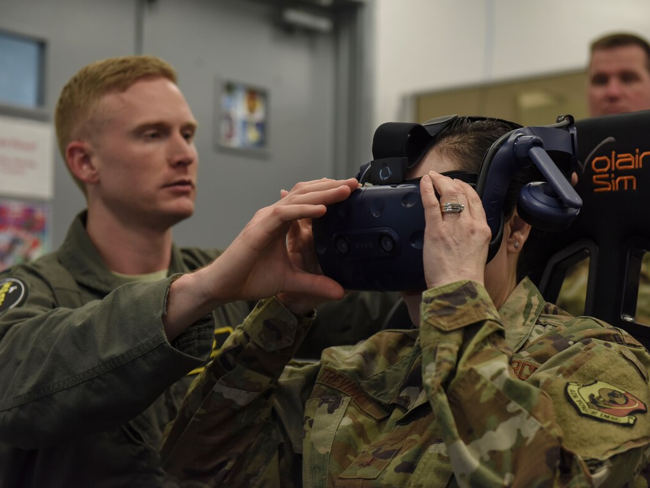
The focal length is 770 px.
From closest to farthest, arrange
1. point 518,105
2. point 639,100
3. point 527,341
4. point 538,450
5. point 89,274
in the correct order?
point 538,450, point 527,341, point 89,274, point 639,100, point 518,105

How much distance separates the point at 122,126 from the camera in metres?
1.63

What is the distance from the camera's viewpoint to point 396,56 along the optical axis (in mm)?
3110

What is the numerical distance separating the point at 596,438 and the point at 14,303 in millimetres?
940

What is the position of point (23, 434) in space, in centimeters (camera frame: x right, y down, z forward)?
(-43, 27, 110)

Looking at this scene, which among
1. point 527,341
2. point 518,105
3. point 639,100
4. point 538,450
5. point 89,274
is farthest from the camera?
point 518,105

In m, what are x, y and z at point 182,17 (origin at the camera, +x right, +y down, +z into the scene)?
(-0.50, -0.79, 2.70)

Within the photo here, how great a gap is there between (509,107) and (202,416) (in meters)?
2.05

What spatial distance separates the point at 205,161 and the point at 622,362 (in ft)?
6.82

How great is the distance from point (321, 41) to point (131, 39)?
828mm

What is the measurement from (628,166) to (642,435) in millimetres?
468

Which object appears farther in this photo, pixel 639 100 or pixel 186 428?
pixel 639 100

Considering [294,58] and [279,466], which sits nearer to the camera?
[279,466]

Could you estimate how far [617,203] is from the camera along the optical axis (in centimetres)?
117

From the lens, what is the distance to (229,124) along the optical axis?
9.33 ft

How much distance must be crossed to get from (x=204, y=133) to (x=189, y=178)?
3.79 ft

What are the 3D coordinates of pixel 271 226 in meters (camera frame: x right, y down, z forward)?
(-0.07, -0.02, 1.02)

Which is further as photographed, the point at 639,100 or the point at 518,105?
the point at 518,105

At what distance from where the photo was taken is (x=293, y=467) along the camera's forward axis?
3.86ft

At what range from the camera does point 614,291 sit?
1.18m

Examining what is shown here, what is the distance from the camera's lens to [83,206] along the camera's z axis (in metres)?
2.47

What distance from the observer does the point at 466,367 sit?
0.84m

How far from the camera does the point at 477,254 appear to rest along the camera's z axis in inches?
35.3
